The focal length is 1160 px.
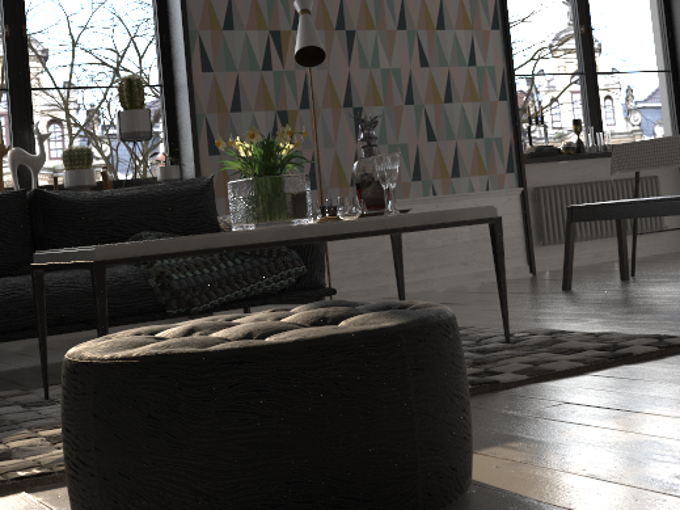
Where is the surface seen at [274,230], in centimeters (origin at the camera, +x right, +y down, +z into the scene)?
(-20, -8, 369)

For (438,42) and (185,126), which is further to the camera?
(438,42)

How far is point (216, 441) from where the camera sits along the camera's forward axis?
183 cm

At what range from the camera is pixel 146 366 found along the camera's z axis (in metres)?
1.88

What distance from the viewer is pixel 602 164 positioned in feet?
27.9

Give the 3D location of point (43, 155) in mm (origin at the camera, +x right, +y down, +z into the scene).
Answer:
(-1594, -544, 6367)

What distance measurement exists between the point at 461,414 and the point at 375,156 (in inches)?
92.7

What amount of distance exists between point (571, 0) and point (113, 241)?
14.7ft

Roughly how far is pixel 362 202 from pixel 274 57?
8.91 ft

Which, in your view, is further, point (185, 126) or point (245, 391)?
point (185, 126)

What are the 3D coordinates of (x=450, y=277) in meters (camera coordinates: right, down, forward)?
(0.71, 0.14, 7.49)

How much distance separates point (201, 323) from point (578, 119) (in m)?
6.34

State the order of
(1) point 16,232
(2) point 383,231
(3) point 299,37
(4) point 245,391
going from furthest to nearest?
(3) point 299,37
(1) point 16,232
(2) point 383,231
(4) point 245,391

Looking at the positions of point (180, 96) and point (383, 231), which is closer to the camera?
point (383, 231)

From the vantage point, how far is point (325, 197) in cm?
709

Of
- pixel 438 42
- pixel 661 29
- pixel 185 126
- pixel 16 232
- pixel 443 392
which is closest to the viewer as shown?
pixel 443 392

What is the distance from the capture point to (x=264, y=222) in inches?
156

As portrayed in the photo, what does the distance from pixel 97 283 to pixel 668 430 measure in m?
1.70

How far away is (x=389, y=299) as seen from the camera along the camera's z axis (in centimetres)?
704

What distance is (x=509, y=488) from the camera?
2160 millimetres

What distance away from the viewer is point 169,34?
22.4 feet

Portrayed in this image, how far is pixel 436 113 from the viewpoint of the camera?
748 centimetres

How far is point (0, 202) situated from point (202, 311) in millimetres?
1031
